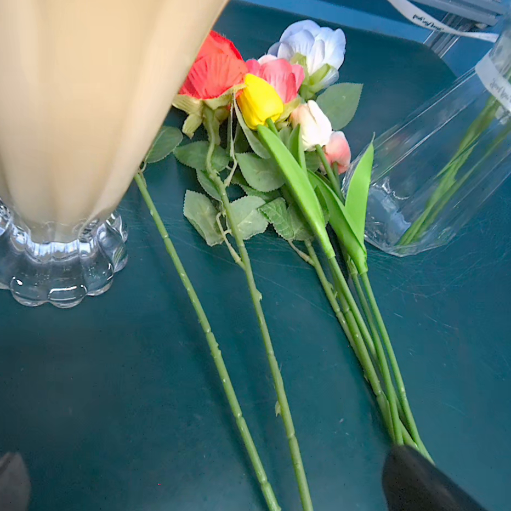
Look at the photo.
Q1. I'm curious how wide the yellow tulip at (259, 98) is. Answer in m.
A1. approx. 0.034 m

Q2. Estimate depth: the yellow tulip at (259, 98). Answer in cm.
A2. approx. 30.4 cm

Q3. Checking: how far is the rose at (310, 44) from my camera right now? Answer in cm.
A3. approx. 37.8 cm

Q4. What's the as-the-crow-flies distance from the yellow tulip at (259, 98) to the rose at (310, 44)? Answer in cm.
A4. approx. 12.6 cm

